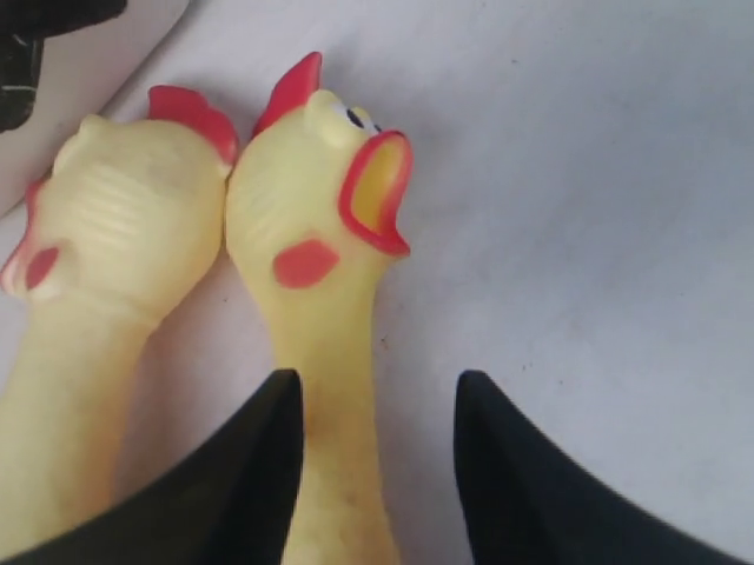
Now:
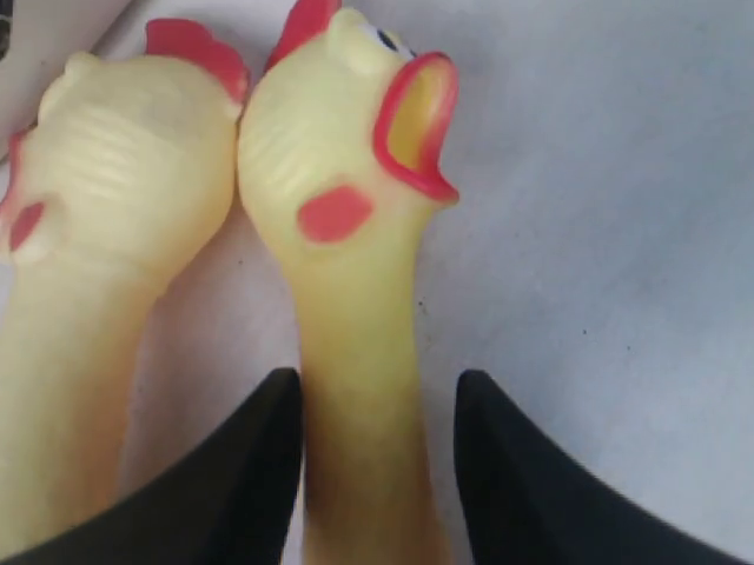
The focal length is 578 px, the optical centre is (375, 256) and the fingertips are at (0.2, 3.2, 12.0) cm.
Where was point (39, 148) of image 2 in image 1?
[54, 199]
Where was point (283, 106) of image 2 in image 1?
[266, 170]
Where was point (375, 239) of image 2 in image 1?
[339, 285]
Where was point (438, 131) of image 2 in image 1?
[395, 196]
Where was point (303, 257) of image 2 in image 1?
[278, 298]
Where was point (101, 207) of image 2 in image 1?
[108, 253]
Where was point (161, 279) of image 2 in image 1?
[157, 315]
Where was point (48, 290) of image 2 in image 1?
[60, 324]
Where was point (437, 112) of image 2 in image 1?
[395, 180]
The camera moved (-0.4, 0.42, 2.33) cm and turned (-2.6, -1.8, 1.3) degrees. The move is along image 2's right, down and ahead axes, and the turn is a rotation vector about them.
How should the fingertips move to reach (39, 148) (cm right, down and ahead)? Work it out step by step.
In image 1: (54, 199)
Lens distortion: small
Without the rotation = (54, 199) rotated by (2.6, 1.8, -1.3) degrees = (74, 181)
Shift in x = 74 - 39 = 35 px
Pixels from centre = 74 - 375 = -301 px
Depth = (focal length * move right - pixels from centre * move ahead) / shift = (578 * (-0.4) - (-301) * 2.33) / 35 = (-231.2 - (-701.33)) / 35 = 470.13 / 35 = 13.4 cm
Right of the camera = (x - centre x) * depth / focal length = (39 - 375) * 13.4 / 578 = -7.8 cm
Down from the camera = (y - centre y) * depth / focal length = (148 - 256) * 13.4 / 578 = -2.5 cm
Offset = (right, down, depth) - fingertips = (-7.8, -2.5, 13.4) - (0.2, 3.2, 12.0) = (-8.0, -5.7, 1.4) cm
Between the fingers? no
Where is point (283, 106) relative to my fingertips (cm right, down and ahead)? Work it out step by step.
In image 1: (266, 170)
Lens distortion: small
Without the rotation = (266, 170) rotated by (2.6, 1.8, -1.3) degrees = (282, 146)
Shift in y = 146 - 106 = 40 px
Pixels from centre = 146 - 256 = -110 px
Depth = (focal length * move down - pixels from centre * move ahead) / shift = (578 * 0.42 - (-110) * 2.33) / 40 = (242.76 - (-256.3)) / 40 = 499.06 / 40 = 12.5 cm
Right of the camera = (x - centre x) * depth / focal length = (283 - 375) * 12.5 / 578 = -2.0 cm
Down from the camera = (y - centre y) * depth / focal length = (106 - 256) * 12.5 / 578 = -3.2 cm
Offset = (right, down, depth) - fingertips = (-2.0, -3.2, 12.5) - (0.2, 3.2, 12.0) = (-2.2, -6.4, 0.5) cm
Between the fingers? no
